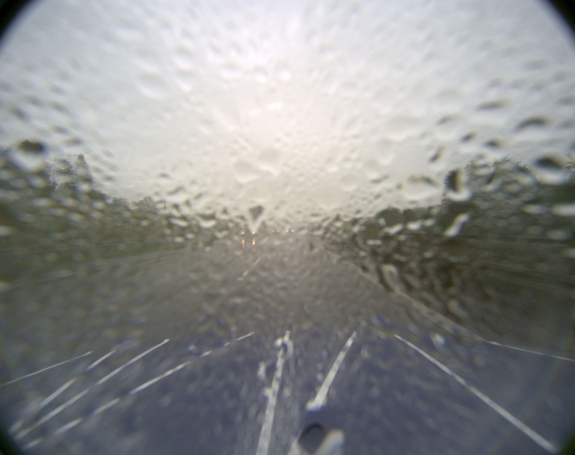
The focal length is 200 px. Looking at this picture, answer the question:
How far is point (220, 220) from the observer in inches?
2198

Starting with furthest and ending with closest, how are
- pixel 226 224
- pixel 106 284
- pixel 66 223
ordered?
1. pixel 226 224
2. pixel 66 223
3. pixel 106 284

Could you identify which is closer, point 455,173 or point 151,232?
point 151,232

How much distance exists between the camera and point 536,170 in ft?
86.5

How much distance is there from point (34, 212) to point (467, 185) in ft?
172

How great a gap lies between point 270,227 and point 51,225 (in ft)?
68.7

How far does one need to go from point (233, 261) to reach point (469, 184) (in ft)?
128

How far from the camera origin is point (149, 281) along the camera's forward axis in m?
6.62

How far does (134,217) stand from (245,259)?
20.9 m

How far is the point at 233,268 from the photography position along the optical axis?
848 cm

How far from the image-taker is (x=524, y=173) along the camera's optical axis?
27306 millimetres

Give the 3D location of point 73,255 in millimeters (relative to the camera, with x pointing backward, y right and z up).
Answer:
(-11771, -12548, -1509)

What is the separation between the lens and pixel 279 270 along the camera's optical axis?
723cm

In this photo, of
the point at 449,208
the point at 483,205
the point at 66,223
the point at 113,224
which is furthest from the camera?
the point at 449,208

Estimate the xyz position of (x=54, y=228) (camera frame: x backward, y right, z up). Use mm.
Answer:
(-14462, -16785, 62)

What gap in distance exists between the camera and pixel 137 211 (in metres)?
28.1

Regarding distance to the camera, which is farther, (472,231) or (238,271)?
(472,231)

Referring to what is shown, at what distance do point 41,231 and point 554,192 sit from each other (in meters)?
48.0

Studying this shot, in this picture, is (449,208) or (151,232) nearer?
(151,232)

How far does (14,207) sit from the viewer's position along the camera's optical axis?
15.1m

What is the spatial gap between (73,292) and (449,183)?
157 ft

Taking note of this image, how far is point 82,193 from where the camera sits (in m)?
79.7

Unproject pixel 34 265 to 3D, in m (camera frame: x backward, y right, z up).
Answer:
(-9.82, -12.35, -1.74)
